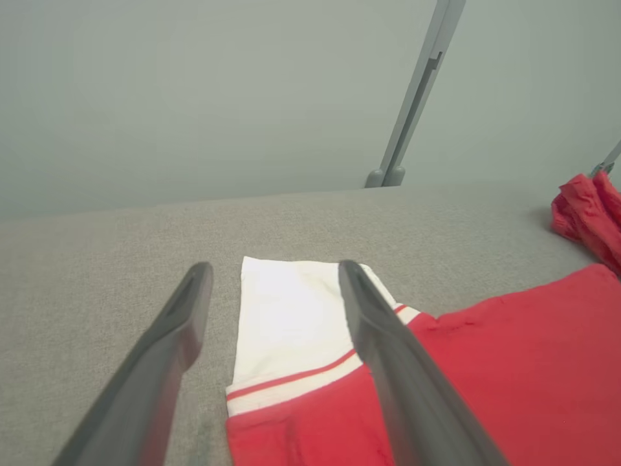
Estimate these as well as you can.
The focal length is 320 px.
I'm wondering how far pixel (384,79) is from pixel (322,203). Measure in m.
That's roughly 0.410 m.
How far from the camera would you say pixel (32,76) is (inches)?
16.5 in.
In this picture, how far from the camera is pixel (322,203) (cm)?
That's 39.1 cm.
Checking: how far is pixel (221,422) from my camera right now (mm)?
173 mm.
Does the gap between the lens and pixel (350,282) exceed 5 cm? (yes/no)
Yes
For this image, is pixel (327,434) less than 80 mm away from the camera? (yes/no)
No
